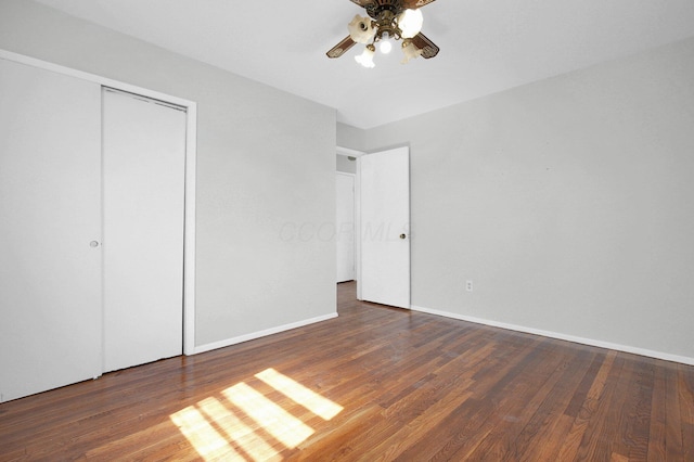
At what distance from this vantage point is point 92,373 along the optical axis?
2.34 m

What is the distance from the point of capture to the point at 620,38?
2.56 m

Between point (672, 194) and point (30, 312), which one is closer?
point (30, 312)

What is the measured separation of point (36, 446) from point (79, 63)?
2.44 m

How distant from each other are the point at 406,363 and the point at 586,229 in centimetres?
216

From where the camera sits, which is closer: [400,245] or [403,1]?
[403,1]

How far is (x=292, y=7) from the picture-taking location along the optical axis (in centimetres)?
221

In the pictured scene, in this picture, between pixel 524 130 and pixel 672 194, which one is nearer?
pixel 672 194

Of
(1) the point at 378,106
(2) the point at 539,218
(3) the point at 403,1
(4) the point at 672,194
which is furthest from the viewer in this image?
(1) the point at 378,106

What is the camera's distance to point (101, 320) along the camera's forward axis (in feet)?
7.87

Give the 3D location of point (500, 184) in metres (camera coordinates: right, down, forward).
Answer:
(1.74, -0.52, 3.61)

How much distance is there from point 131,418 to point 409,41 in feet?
9.46

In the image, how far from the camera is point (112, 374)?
2.43 meters

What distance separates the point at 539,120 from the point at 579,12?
1209mm

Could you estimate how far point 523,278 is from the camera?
11.2ft

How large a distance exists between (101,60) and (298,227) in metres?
2.21

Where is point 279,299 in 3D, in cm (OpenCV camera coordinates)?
(-74, 75, 346)

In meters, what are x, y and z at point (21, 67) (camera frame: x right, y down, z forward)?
(-2.15, -1.08, 2.10)

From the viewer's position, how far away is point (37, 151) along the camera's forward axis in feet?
7.04

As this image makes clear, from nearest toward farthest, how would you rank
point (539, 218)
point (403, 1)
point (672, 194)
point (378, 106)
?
point (403, 1), point (672, 194), point (539, 218), point (378, 106)

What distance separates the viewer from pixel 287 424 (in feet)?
5.93

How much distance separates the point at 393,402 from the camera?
2.02 meters

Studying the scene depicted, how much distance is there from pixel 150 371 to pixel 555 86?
4522mm
